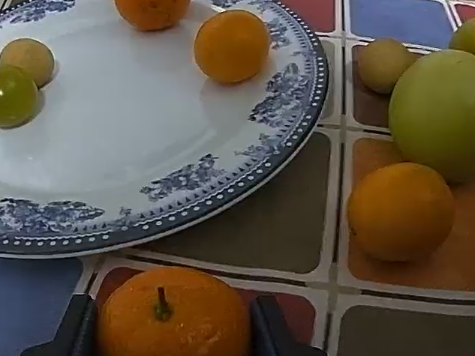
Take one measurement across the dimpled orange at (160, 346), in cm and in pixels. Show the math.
Real size ≈ 3.6 cm
Edge pixels: (98, 346), (250, 346)
Size in pixels = 250 − 98 = 152 px
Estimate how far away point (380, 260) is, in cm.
14.1
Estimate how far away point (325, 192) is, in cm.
16.3
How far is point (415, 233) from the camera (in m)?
0.124
